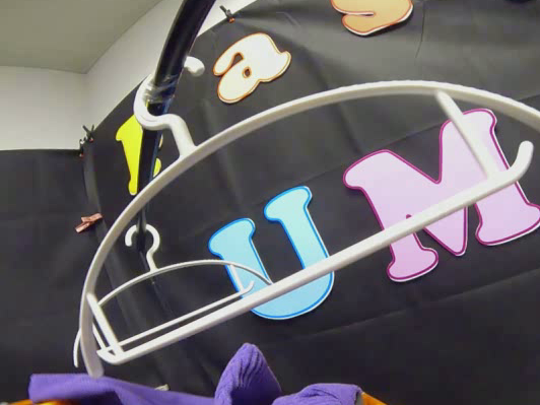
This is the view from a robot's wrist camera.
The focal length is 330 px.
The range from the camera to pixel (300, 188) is 0.728 m.
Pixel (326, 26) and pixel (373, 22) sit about 0.122 m from each other.
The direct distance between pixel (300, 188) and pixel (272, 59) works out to 0.416 m.
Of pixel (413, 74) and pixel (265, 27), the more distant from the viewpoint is pixel (265, 27).
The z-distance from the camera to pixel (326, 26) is 0.739 m.
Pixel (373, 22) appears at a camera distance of 0.677 m.
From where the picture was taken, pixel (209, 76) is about 0.908 m away.
